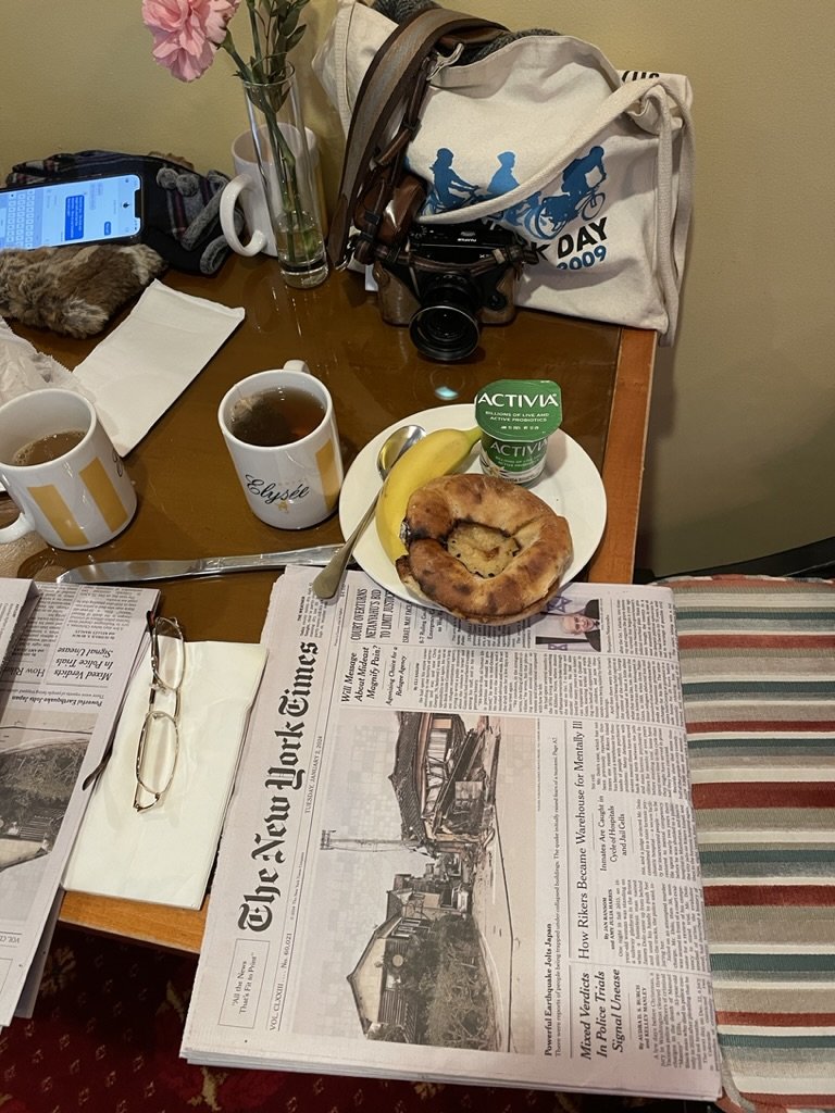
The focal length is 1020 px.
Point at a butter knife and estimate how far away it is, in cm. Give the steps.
Position in the image: (194, 565)
Edges: (58, 576), (338, 548)
Size in the image = √((338 − 58)² + (576 − 548)²) = 281 px
Real size ≈ 20.6 cm
Depth = focal length × real size ÷ size in the image = 1020 × 20.6 ÷ 281 = 74.8 cm
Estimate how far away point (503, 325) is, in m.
0.878
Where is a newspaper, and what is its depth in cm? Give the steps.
Position in the image: (463, 853)
Edges: (427, 609), (495, 1080)
Size in the image = √((495 − 427)² + (1080 − 609)²) = 476 px
Real size ≈ 29.4 cm
Depth = focal length × real size ÷ size in the image = 1020 × 29.4 ÷ 476 = 63.0 cm
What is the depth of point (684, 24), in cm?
80.2
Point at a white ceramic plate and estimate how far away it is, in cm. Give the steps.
Position in the image: (551, 488)
Edges: (339, 501), (602, 490)
Size in the image = √((602 − 339)² + (501 − 490)²) = 263 px
Real size ≈ 19.7 cm
Depth = focal length × real size ÷ size in the image = 1020 × 19.7 ÷ 263 = 76.4 cm
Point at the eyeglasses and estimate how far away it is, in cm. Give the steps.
Position in the image: (160, 713)
Edges: (147, 809), (172, 620)
Size in the image = √((172 − 147)² + (809 − 620)²) = 191 px
Real size ≈ 12.6 cm
Depth = focal length × real size ÷ size in the image = 1020 × 12.6 ÷ 191 = 67.3 cm
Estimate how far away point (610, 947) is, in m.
0.605
